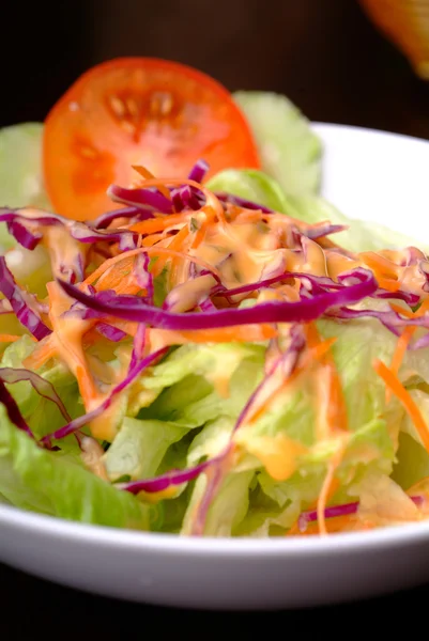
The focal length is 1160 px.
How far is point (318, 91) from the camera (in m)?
0.514
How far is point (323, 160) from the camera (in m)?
0.383
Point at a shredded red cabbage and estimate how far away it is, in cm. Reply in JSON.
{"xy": [223, 315], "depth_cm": 25.8}
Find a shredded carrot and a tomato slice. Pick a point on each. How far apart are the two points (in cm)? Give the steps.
Shredded carrot: pixel (149, 252), depth ~ 28.1 cm
Tomato slice: pixel (137, 130), depth ~ 37.0 cm
Gap in the image plane ~ 4.5 cm
Depth gap = 37.0 - 28.1 = 8.9 cm
Distance = sqrt(gap in the image plane**2 + depth gap**2) = sqrt(4.5**2 + 8.9**2) = 10.0 cm
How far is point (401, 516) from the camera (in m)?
0.255
